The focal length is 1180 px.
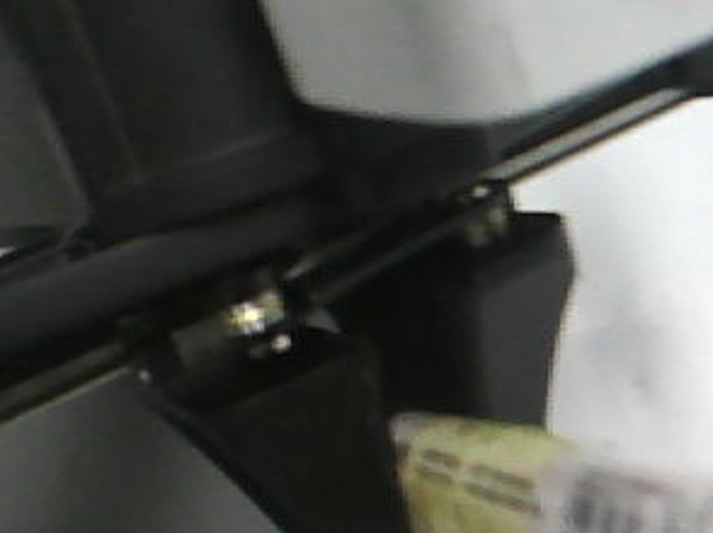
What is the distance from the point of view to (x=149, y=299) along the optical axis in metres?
0.15

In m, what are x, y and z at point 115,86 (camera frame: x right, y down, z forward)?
(-0.026, -0.020, 0.139)

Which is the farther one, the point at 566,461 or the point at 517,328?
the point at 517,328

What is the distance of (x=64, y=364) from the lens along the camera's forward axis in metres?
0.15

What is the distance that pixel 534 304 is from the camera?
0.17 metres

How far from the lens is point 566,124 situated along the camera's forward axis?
0.612ft

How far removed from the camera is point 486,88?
85mm

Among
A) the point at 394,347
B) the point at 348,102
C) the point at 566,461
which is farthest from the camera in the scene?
the point at 394,347

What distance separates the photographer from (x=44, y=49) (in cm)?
14.0

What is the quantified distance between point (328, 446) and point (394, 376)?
0.03 metres

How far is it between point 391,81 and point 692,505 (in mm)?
50

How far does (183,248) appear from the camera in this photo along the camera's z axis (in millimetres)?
147

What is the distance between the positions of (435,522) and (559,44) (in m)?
0.09

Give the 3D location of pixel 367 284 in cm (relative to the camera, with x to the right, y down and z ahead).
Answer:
(0.2, 0.3, 17.8)

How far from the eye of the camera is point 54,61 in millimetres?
140

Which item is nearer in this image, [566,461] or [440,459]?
[566,461]

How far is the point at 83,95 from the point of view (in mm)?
140

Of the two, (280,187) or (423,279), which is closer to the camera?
(280,187)

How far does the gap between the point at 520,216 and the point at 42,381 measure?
2.69 inches

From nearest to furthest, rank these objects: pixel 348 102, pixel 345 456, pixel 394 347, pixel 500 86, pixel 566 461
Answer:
pixel 500 86
pixel 348 102
pixel 566 461
pixel 345 456
pixel 394 347

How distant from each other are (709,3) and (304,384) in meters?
0.08

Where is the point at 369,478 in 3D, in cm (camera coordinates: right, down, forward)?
(0.2, 2.9, 16.2)

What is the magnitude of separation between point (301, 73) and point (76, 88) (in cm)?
3.9
